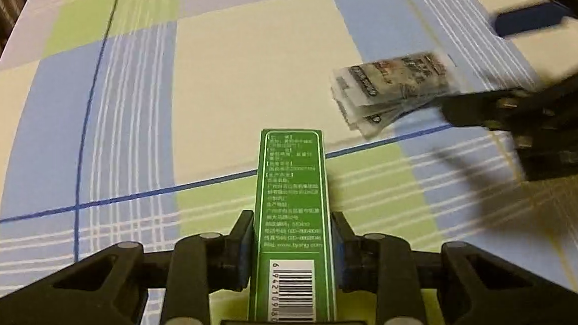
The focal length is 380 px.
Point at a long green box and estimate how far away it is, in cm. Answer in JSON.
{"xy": [293, 266], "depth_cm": 12.6}
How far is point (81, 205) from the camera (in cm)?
22.0
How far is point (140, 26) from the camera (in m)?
0.325
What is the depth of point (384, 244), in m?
0.098
